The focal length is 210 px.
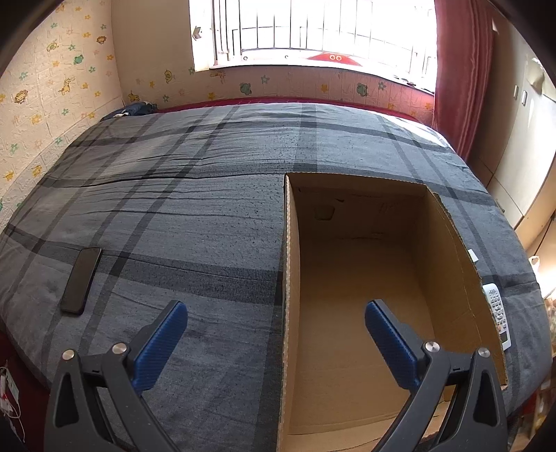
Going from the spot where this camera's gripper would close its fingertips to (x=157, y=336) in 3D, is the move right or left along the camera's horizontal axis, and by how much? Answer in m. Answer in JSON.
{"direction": "left", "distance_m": 0.052}

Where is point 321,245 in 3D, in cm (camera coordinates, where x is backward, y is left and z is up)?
(-32.5, -7.3, -0.7)

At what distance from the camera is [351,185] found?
26.5 centimetres

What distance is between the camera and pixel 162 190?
1.473 feet

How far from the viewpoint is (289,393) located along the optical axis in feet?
0.39

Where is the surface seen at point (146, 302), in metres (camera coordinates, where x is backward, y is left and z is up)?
(-0.264, 0.187, -0.090)

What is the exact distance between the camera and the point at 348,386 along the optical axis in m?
0.19

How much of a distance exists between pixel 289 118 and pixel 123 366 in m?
0.80

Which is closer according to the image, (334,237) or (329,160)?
(334,237)

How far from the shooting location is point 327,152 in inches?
20.82

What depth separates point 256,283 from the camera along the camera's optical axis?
0.29m

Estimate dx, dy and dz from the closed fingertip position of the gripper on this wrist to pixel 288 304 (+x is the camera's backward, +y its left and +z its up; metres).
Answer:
(-0.019, -0.011, -0.011)

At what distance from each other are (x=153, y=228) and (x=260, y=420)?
36.4 cm

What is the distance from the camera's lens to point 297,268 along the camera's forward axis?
20.6cm

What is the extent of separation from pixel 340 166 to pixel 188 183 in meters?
0.36

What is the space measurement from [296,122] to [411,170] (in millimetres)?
412

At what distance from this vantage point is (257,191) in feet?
1.39

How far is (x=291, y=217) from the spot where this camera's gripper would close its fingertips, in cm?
11.2

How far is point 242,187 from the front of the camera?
0.43m

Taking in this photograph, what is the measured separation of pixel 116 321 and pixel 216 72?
1353 millimetres

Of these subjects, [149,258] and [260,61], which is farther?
[260,61]

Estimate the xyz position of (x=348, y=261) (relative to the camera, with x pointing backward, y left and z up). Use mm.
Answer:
(-304, -110, -31)

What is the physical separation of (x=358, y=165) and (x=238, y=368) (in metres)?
0.50

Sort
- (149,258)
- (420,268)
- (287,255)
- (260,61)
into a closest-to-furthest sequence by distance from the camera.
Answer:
1. (287,255)
2. (420,268)
3. (149,258)
4. (260,61)

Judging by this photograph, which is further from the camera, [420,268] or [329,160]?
[329,160]

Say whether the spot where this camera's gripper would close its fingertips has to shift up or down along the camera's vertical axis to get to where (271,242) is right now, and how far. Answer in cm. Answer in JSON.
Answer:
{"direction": "up", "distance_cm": 3.3}

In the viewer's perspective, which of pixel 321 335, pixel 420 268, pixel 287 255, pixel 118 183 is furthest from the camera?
pixel 118 183
